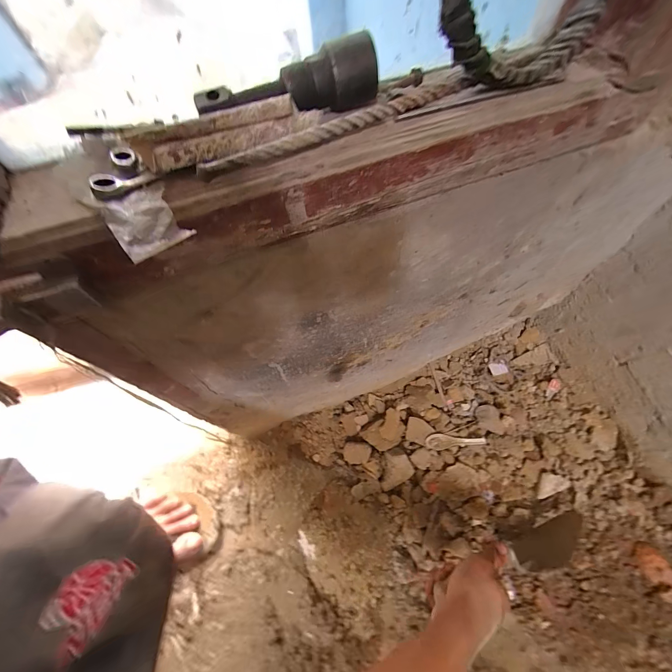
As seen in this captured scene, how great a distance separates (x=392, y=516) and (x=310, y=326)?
1.421 ft

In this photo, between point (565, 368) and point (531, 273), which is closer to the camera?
point (531, 273)

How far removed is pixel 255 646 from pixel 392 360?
0.500 meters

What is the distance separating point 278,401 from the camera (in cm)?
49.7

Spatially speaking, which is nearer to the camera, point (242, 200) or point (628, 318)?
point (242, 200)

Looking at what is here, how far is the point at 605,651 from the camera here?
17.60 inches

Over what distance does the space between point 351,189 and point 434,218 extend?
3.72 inches

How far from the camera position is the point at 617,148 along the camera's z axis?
0.269m

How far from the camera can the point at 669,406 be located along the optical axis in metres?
0.486

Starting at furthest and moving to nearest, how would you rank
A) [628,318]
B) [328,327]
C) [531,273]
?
1. [628,318]
2. [531,273]
3. [328,327]

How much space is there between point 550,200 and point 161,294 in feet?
1.247

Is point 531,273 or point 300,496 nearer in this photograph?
point 531,273

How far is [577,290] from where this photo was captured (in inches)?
22.45

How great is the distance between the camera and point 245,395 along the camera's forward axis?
0.435 meters

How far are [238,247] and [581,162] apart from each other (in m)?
0.322

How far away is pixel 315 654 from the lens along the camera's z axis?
1.400 feet

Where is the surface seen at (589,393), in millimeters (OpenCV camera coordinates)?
(544, 123, 620)

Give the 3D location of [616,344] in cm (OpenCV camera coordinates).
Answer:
(52.5, 1.5, 54.2)

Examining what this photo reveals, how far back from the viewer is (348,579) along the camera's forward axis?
48.7cm

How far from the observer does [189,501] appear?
538 millimetres

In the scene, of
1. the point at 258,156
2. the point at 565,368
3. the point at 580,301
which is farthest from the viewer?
the point at 565,368

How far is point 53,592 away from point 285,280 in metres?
0.257

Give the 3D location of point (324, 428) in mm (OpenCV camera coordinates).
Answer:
(-24, 197, 617)
